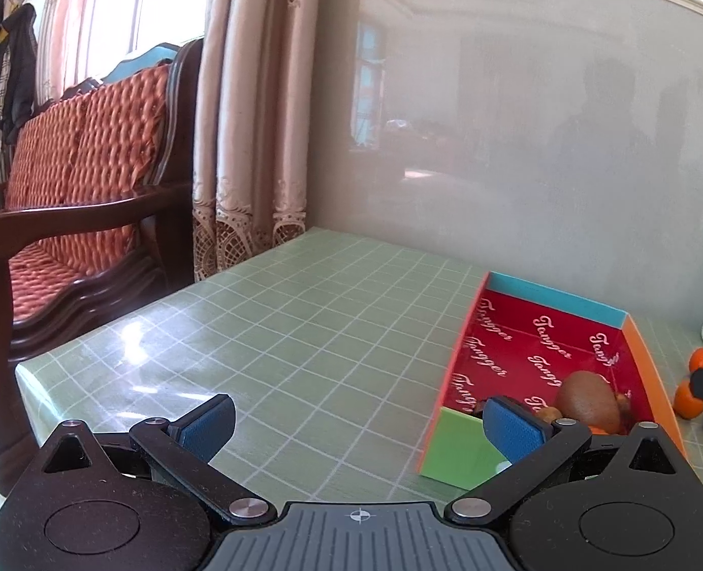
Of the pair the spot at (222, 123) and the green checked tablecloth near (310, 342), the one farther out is the spot at (222, 123).
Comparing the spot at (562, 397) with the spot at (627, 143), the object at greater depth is the spot at (627, 143).
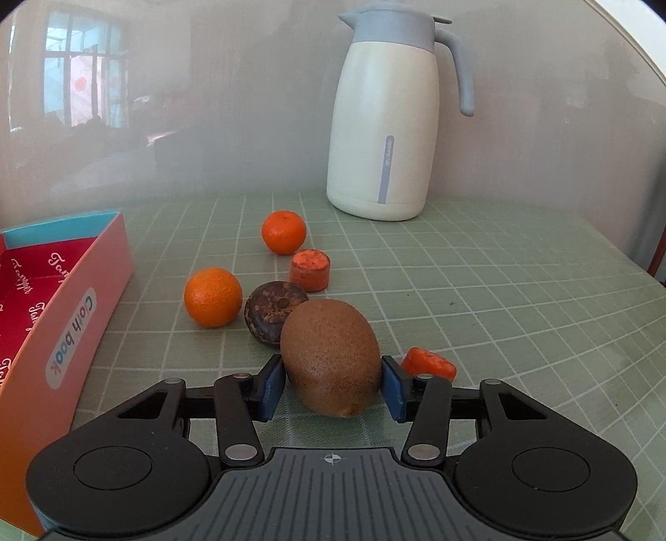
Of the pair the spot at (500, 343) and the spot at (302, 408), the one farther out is the spot at (500, 343).
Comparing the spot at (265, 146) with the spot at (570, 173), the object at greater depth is the spot at (570, 173).
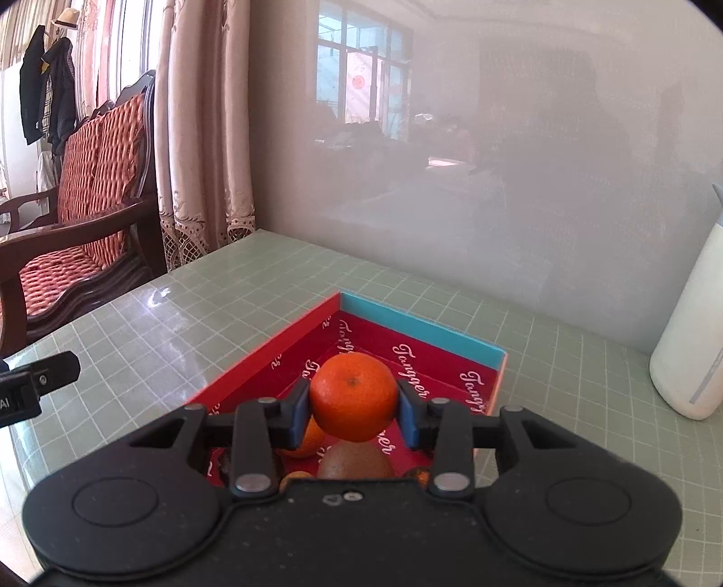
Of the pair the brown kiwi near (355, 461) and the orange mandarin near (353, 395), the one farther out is the brown kiwi.
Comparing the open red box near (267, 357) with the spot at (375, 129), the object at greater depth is the spot at (375, 129).
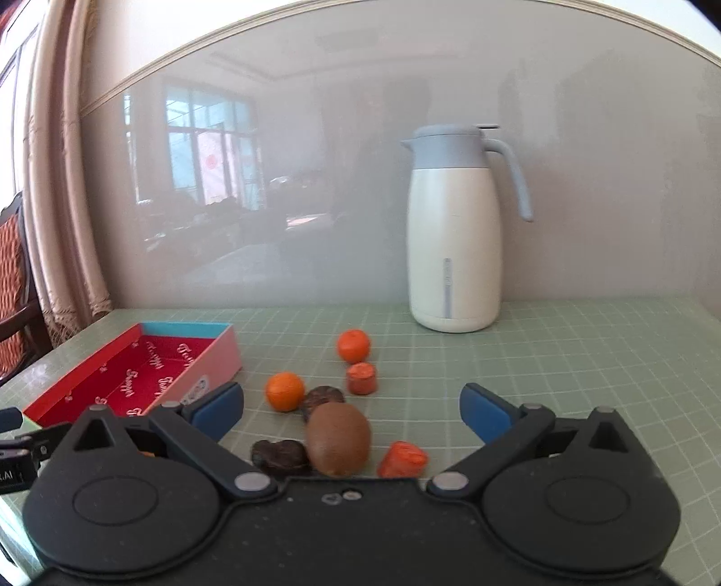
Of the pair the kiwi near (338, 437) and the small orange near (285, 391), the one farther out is the small orange.
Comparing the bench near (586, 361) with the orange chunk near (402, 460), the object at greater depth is the bench.
